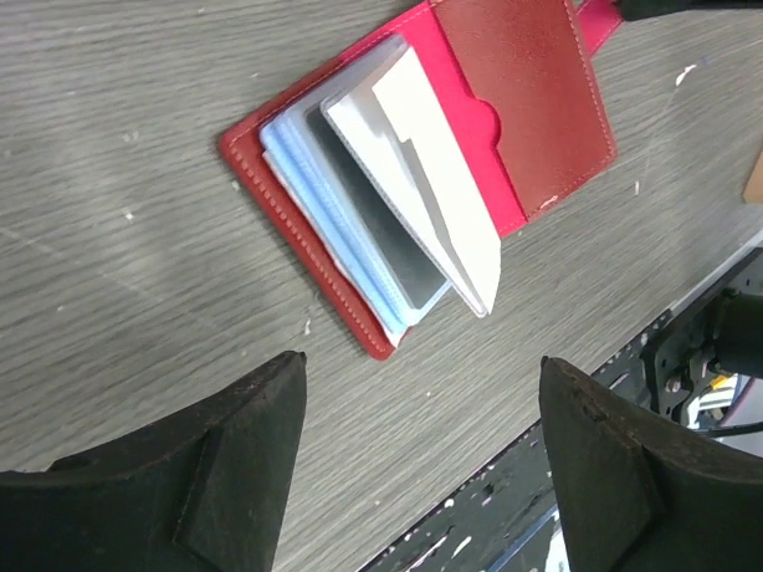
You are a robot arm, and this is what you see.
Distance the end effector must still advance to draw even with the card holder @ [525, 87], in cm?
Roughly 13.9 cm.
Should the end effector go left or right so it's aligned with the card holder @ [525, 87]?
Right.
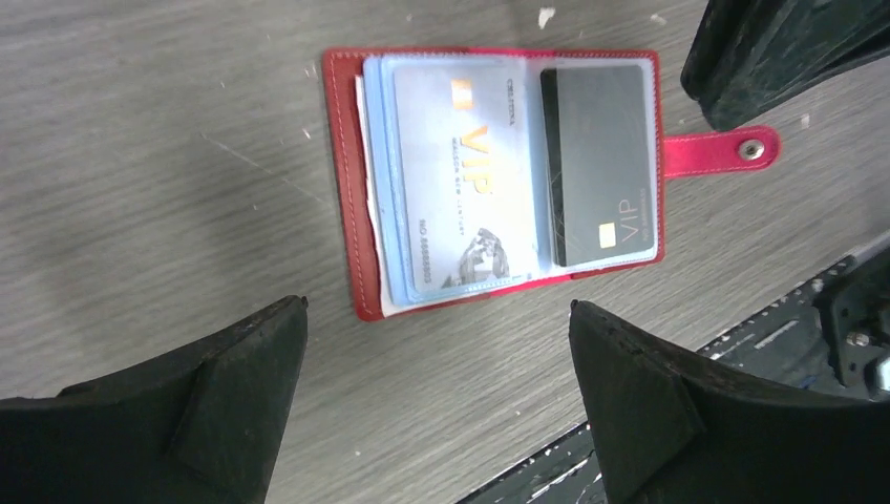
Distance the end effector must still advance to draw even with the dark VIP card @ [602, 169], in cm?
Roughly 7.9 cm.
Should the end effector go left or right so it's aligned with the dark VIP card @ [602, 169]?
Right.
